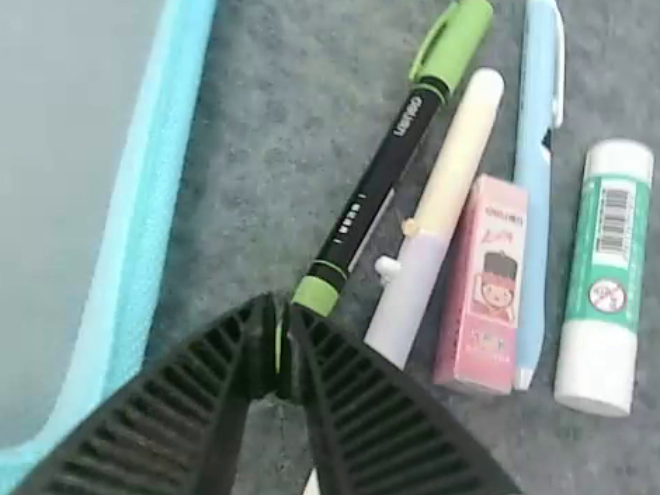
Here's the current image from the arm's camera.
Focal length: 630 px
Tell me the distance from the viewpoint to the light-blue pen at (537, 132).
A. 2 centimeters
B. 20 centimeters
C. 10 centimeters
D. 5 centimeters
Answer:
B.
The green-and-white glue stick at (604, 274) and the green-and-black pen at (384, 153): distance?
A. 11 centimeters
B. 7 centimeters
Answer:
B.
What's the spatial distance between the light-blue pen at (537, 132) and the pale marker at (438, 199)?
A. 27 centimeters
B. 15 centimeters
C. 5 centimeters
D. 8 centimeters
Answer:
C.
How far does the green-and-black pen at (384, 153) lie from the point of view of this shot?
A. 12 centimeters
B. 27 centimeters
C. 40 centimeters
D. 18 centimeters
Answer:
D.
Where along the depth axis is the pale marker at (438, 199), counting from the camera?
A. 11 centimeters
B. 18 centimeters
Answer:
B.
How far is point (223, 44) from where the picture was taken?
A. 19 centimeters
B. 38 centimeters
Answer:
A.
